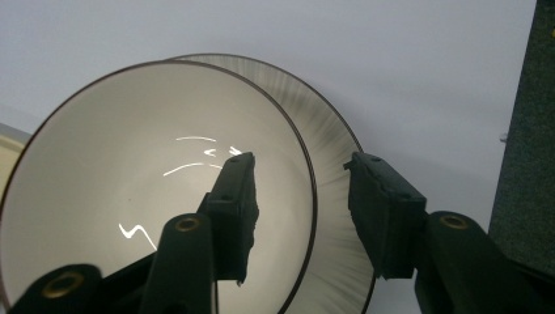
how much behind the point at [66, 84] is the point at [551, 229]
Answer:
around 55.1 centimeters
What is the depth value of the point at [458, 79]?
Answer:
around 17.2 centimeters
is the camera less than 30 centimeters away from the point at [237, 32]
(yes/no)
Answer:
yes
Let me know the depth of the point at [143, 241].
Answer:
around 16.3 centimeters
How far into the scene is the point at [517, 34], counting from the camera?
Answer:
around 17.4 centimeters
